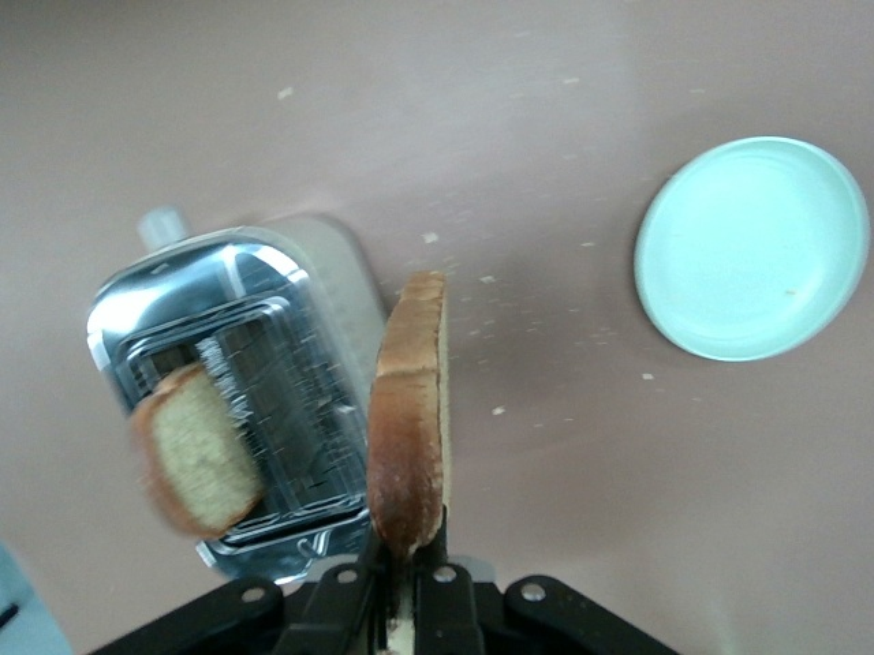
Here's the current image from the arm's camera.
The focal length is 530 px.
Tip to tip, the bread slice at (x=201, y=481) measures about 102mm.
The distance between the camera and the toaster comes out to 320mm.
